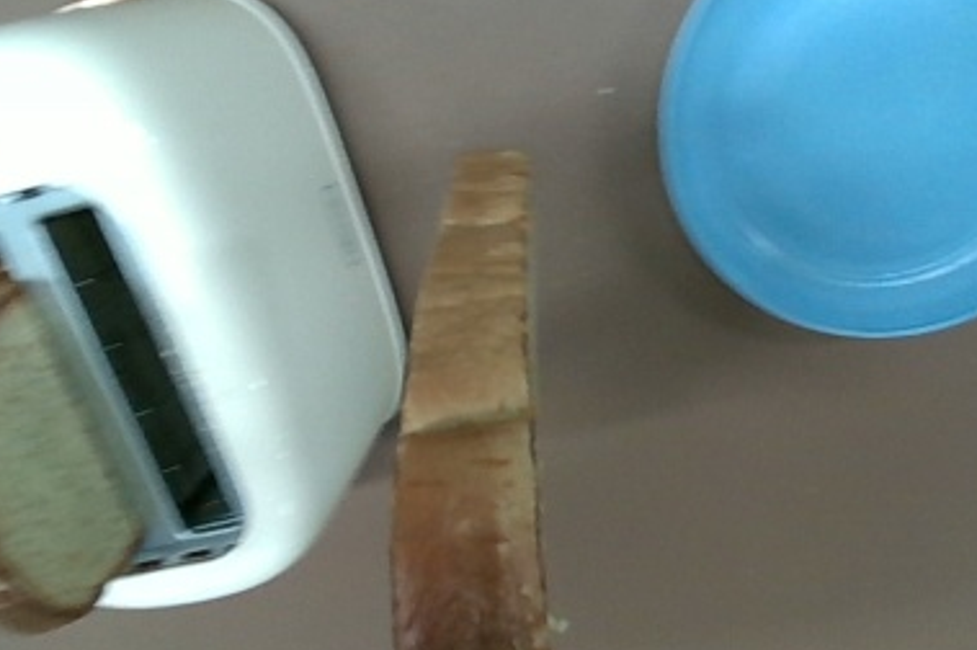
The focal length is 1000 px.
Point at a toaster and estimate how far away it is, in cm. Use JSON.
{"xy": [127, 153], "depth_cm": 32.4}
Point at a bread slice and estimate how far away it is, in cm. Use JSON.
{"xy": [6, 488], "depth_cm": 31.7}
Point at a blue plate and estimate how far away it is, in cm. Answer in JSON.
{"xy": [906, 76], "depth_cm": 43.6}
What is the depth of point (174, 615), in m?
0.604
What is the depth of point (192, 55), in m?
0.364
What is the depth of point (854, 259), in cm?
47.0
